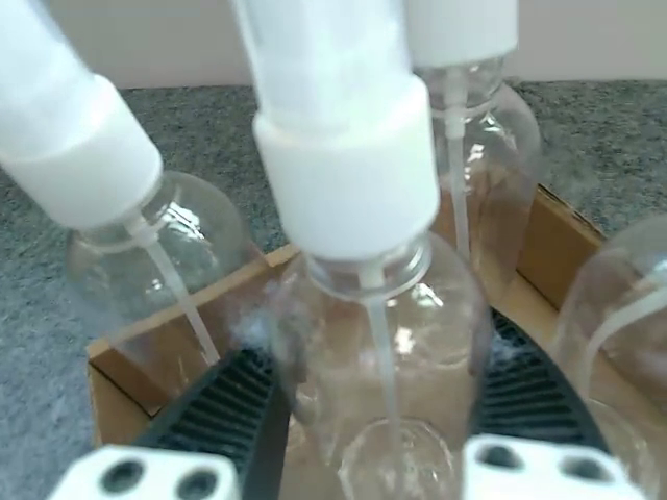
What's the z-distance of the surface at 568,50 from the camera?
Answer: 25cm.
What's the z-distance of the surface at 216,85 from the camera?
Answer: 30cm.
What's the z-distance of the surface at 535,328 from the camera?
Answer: 17cm.
